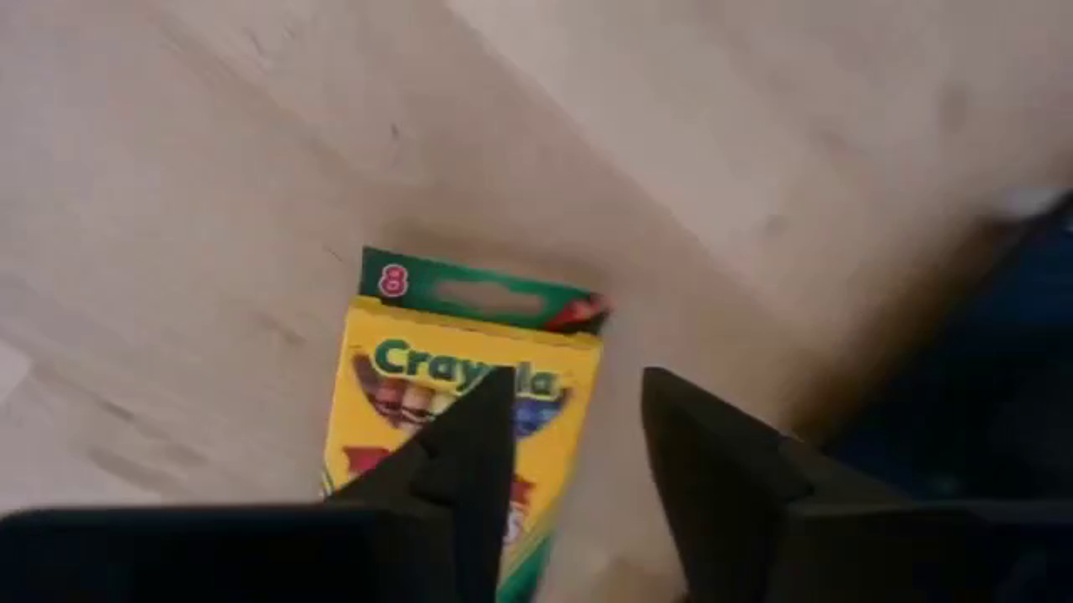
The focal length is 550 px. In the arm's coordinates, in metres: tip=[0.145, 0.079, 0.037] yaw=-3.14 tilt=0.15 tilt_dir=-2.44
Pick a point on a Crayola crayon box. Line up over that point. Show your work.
Crayola crayon box: pixel (448, 320)
Spot straight below the gripper: (551, 318)
Error right in the image ≈ -0.029 m
Error up in the image ≈ 0.002 m
Image right, in the arm's axes = (cos(yaw), sin(yaw)) = (cos(-3.14), sin(-3.14)) = (-1.000, -0.002)
Image up, in the arm's axes = (-sin(yaw), cos(yaw)) = (0.002, -1.000)
Move = error right × image right + error up × image up = -0.029 × (-1.000, -0.002) + 0.002 × (0.002, -1.000) = (0.029, -0.002) m
Goal = tip + move = (0.145, 0.079) + (0.029, -0.002) = (0.174, 0.077) m
Distance to move = √(0.029² + (-0.002)²) = 0.029 m
Lined up already (within 0.02 m)? 0.029 ≥ 0.02, so no
